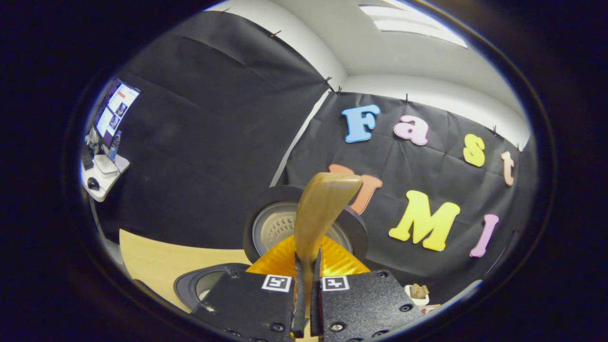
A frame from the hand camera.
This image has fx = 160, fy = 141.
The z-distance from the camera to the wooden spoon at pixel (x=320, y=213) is 0.09 m.
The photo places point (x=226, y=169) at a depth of 0.90 m.
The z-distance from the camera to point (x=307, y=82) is 1.05 m.
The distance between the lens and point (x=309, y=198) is 0.09 m.
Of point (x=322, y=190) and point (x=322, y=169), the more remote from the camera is point (x=322, y=169).
